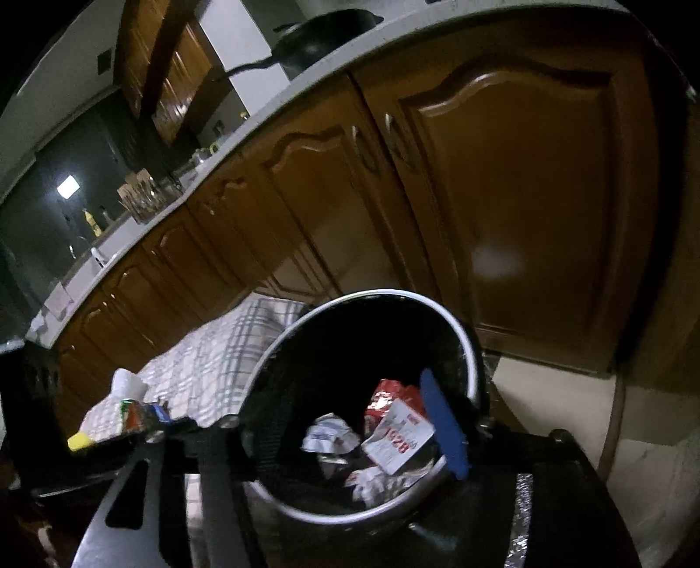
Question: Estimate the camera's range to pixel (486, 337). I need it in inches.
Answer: 24.9 inches

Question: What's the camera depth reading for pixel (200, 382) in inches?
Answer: 12.2 inches

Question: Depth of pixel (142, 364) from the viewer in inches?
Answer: 46.3 inches

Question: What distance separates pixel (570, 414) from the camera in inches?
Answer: 17.2 inches

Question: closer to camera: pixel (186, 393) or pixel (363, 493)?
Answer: pixel (363, 493)

